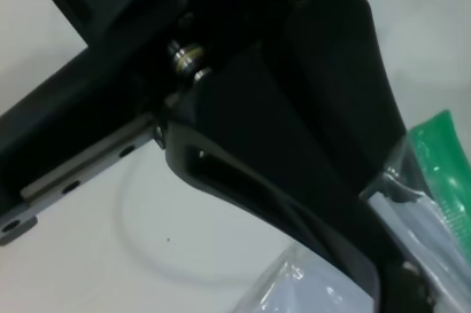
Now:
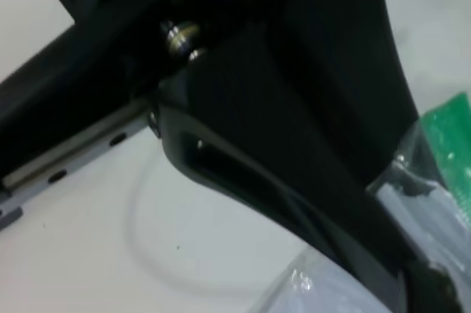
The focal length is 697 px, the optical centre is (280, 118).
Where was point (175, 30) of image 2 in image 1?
[181, 52]
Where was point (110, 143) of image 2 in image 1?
[120, 155]
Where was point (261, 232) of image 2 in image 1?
[251, 222]
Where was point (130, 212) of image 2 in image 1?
[123, 204]
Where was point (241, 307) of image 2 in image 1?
[235, 294]
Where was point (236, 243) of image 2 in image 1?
[227, 233]
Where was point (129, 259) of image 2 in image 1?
[124, 249]
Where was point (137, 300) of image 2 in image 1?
[134, 289]
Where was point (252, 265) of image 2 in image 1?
[244, 254]
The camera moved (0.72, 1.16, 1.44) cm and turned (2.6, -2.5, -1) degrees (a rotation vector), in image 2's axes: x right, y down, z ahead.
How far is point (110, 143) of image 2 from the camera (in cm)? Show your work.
Match in image 1: (120, 155)
Lens distortion: small
With the camera's turn undone = (120, 155) rotated by (-2.6, 2.5, 1) degrees = (150, 184)
Shift in y = 184 − 143 = 41 px
Pixels from centre = 184 − 118 = 66 px
Depth = (focal length × move down − pixels from centre × move ahead) / shift = (697 × 1.16 − 66 × 1.44) / 41 = (808.52 − 95.04) / 41 = 713.48 / 41 = 17.4 cm
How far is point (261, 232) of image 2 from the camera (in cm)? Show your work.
Match in image 1: (251, 222)
Lens distortion: small
With the camera's turn undone = (251, 222) rotated by (-2.6, 2.5, 1) degrees = (279, 254)
Shift in y = 254 − 232 = 22 px
Pixels from centre = 254 − 118 = 136 px
Depth = (focal length × move down − pixels from centre × move ahead) / shift = (697 × 1.16 − 136 × 1.44) / 22 = (808.52 − 195.84) / 22 = 612.68 / 22 = 27.8 cm
